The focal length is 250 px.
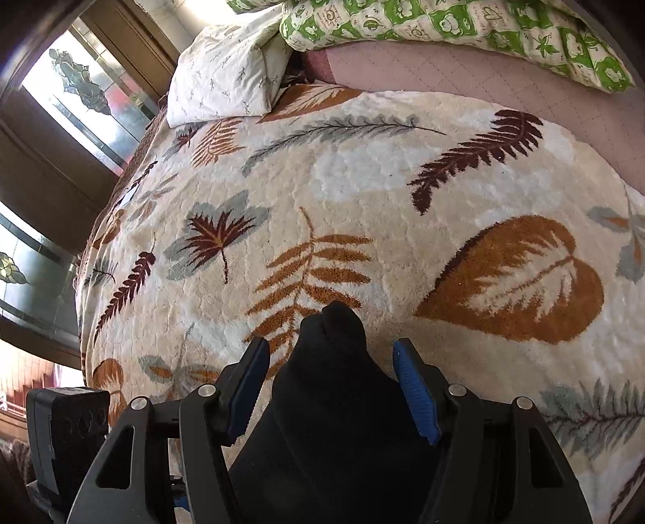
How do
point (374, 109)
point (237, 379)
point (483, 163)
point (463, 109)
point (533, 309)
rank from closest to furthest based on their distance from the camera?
point (237, 379)
point (533, 309)
point (483, 163)
point (463, 109)
point (374, 109)

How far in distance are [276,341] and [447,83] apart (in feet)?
1.215

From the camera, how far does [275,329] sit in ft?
0.649

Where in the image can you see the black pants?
(331, 403)

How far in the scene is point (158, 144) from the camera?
0.515m

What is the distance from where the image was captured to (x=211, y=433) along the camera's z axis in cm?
5.6

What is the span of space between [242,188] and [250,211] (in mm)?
51

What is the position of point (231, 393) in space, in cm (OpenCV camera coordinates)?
(-3.4, 4.0, 7.5)

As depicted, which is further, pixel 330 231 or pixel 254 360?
pixel 330 231

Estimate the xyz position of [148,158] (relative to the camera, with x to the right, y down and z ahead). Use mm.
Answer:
(-527, -347, 517)

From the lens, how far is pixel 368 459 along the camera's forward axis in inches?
4.58

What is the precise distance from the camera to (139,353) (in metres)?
0.239

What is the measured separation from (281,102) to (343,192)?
275 millimetres

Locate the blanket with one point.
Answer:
(363,181)

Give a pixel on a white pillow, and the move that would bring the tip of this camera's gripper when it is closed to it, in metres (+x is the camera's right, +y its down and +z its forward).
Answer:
(226, 76), offset (-0.184, -0.393, 0.176)

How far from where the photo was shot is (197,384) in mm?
198

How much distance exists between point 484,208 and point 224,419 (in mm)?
221

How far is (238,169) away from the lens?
30.7 cm

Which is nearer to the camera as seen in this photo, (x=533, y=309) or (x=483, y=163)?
(x=533, y=309)

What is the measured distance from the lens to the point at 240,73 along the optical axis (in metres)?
0.295

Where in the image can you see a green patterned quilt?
[463,24]
